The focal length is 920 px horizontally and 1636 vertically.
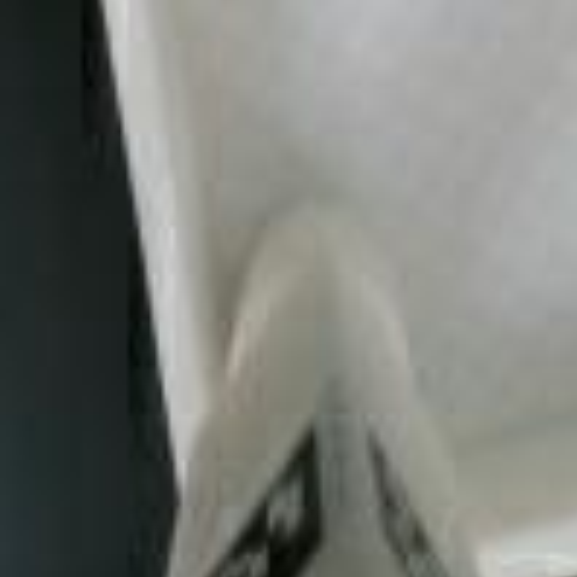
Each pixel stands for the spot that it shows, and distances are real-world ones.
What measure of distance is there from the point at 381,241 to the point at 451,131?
0.018 metres

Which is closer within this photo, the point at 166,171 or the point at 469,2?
the point at 166,171

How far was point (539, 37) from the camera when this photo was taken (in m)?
0.173

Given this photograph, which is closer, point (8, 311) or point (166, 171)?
point (166, 171)

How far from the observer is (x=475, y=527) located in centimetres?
17.0

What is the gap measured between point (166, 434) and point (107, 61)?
0.043 m

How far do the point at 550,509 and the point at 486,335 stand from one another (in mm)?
24

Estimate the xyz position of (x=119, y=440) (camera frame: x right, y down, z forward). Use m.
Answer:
(-0.035, 0.018, 0.190)

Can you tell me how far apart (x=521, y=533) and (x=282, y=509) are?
91 millimetres

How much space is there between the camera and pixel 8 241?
0.183m

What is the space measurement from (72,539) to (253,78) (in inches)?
2.64

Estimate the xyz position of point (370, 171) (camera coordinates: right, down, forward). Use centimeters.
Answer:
(1.6, -1.3, 17.8)

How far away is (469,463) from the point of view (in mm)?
184

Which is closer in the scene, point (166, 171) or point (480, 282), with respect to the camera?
point (166, 171)

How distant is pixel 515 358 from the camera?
183mm

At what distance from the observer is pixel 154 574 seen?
7.64 inches

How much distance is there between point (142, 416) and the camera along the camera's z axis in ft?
0.619

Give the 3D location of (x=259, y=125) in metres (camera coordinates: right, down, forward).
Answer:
(-0.005, -0.017, 0.177)

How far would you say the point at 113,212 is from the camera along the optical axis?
0.182 metres

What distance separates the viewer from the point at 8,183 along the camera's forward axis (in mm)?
182
